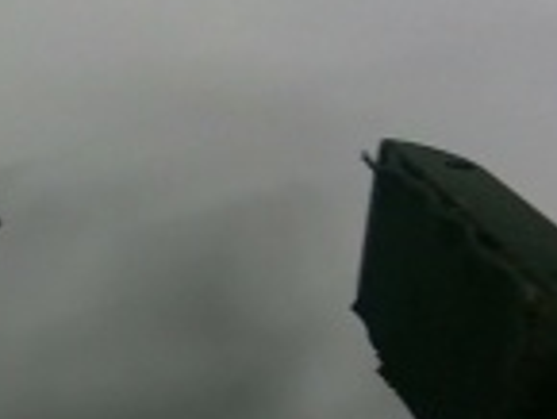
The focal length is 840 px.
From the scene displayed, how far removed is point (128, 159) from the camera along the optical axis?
154mm

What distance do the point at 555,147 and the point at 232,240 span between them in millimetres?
64

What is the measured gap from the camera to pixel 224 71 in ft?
0.541

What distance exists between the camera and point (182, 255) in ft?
0.485

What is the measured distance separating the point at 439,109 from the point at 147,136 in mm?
56

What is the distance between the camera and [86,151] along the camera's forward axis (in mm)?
153

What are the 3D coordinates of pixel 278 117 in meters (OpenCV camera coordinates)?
(-0.001, -0.018, 0.163)

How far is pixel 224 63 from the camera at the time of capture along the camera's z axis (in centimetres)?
16.6

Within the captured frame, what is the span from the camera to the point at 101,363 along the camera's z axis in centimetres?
13.8

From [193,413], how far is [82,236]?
0.036 m

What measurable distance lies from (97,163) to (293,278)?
0.041 m

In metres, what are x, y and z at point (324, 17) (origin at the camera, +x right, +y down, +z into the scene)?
(0.009, -0.039, 0.175)

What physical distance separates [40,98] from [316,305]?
6.4cm

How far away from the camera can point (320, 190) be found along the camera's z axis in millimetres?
158

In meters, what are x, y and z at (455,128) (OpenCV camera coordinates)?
(0.032, -0.016, 0.169)

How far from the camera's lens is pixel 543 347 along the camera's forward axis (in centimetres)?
8.1

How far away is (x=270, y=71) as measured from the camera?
167 mm
